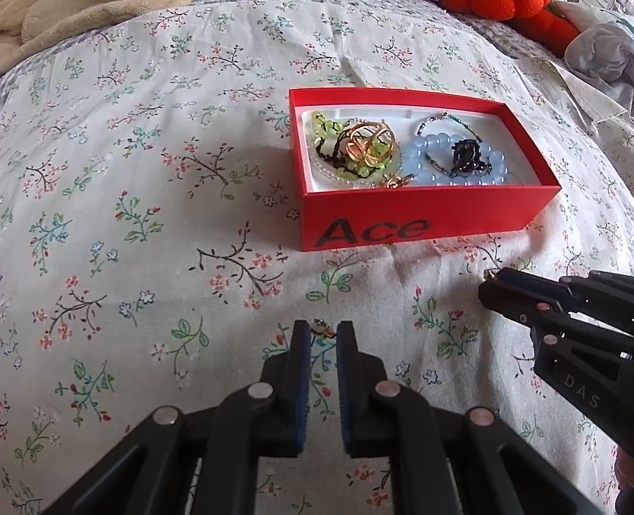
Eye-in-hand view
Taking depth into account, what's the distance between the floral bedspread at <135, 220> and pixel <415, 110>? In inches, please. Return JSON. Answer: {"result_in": 8.2}
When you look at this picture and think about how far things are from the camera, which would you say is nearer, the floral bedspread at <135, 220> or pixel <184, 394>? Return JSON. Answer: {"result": "pixel <184, 394>"}
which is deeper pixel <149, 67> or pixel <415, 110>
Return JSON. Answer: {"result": "pixel <149, 67>"}
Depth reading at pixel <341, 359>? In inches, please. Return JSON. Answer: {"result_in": 3.6}
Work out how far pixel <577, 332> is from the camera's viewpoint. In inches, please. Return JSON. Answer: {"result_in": 3.6}
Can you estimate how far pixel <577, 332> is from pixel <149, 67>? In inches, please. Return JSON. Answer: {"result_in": 18.5}
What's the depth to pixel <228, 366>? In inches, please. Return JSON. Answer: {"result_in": 5.8}
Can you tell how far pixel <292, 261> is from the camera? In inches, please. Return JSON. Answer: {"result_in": 7.2}
